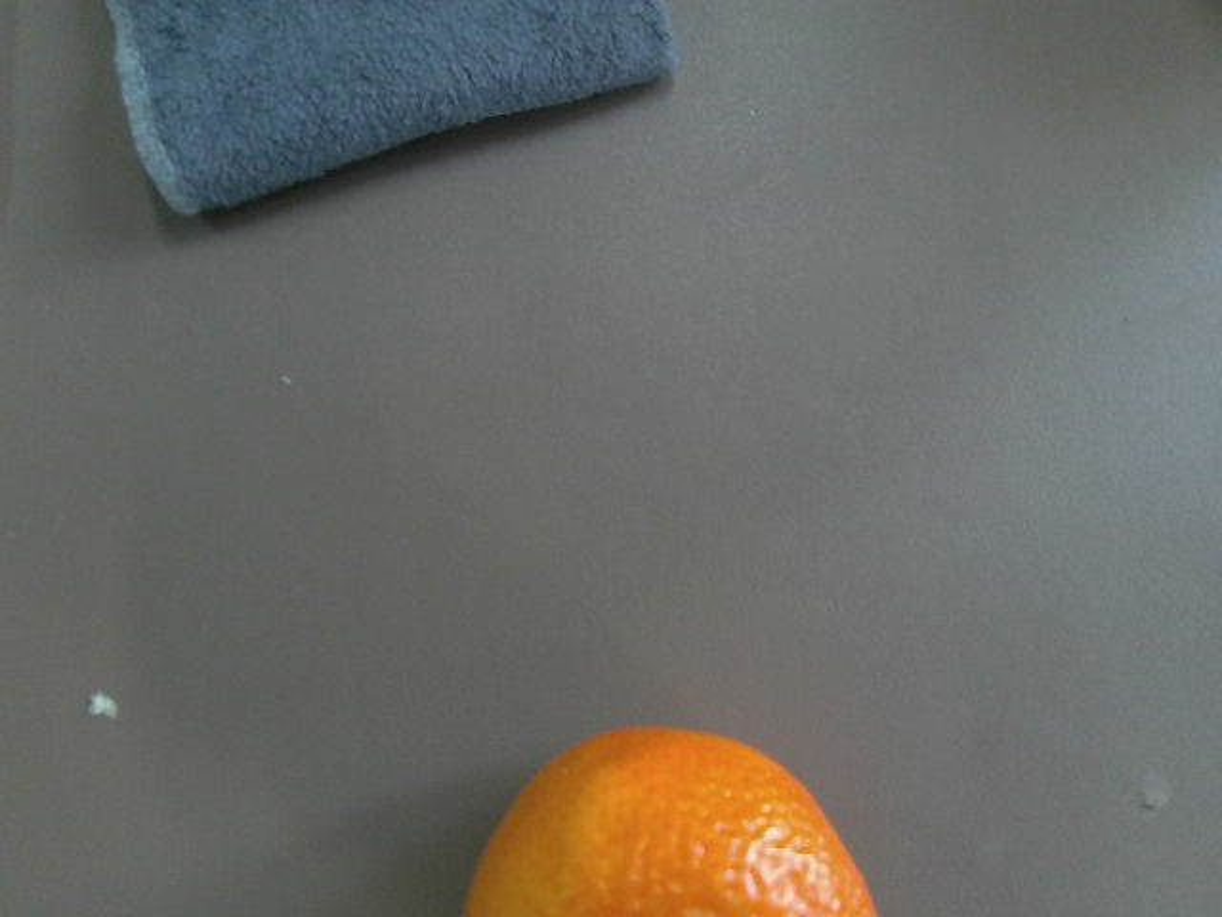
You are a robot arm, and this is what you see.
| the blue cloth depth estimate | 20 cm. |
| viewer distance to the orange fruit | 14 cm. |
